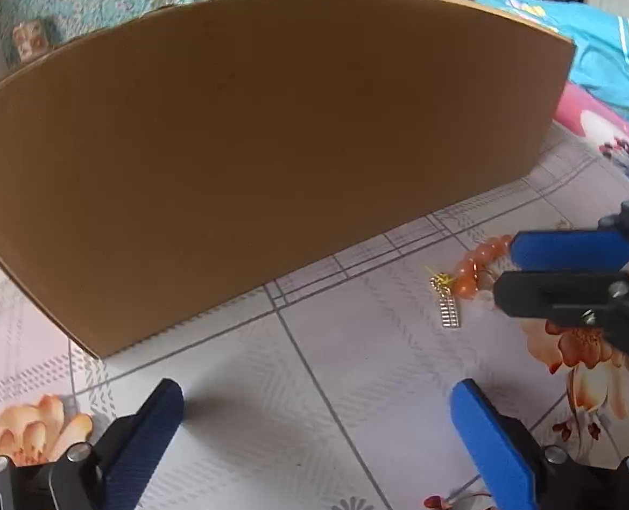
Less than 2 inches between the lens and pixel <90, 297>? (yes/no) no
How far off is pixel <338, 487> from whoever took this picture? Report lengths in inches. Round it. ~3 inches
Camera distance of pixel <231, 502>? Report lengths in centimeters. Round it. ~8 centimeters
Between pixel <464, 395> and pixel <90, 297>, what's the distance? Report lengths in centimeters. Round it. ~13 centimeters
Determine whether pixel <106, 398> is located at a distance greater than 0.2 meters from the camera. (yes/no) no
